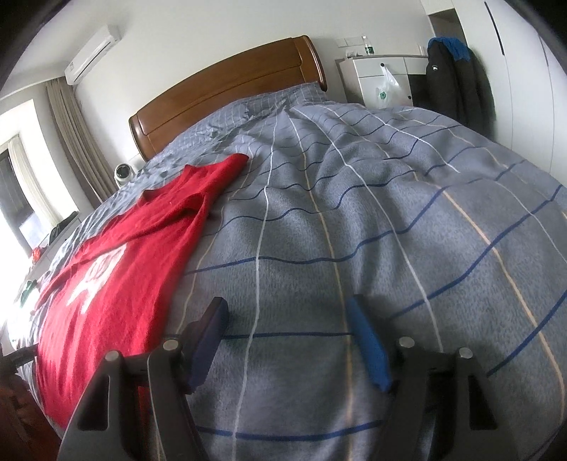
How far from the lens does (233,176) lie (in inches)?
11.02

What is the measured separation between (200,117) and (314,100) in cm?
88.8

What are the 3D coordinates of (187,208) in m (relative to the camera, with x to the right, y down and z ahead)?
(-0.108, -0.040, 0.222)

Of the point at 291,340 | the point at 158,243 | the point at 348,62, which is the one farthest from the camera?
the point at 348,62

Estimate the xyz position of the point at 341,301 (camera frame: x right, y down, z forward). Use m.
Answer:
(0.025, 0.025, 0.095)

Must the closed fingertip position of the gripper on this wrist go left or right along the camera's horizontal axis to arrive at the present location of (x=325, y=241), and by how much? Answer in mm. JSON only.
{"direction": "right", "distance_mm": 22}

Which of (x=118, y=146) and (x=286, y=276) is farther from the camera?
(x=118, y=146)

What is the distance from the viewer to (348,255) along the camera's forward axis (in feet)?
0.378

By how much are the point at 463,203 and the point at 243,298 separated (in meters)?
0.134

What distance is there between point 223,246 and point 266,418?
4.42 inches

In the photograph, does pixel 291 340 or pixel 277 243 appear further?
pixel 277 243

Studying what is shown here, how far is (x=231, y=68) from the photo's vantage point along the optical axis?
119.7 centimetres

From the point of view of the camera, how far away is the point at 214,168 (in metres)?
0.342

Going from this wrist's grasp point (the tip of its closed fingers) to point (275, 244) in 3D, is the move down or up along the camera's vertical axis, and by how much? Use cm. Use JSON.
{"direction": "up", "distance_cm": 3.7}

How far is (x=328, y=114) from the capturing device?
36.0cm

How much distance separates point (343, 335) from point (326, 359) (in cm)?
1.3

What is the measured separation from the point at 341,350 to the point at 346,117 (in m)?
0.358

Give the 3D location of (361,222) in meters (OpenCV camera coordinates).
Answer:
(0.047, -0.014, 0.131)

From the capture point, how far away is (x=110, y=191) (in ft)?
5.267

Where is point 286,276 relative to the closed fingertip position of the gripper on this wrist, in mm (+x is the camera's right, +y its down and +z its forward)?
(-1, -21, -16)

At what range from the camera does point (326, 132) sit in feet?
0.998

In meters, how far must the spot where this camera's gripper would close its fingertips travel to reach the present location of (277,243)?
0.040

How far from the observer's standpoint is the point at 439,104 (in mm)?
990

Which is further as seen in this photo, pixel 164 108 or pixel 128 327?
pixel 164 108

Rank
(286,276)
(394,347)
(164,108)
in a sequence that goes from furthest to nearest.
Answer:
(164,108), (286,276), (394,347)

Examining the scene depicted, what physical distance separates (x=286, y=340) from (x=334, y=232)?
74 mm

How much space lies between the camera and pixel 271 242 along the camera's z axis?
0.463 ft
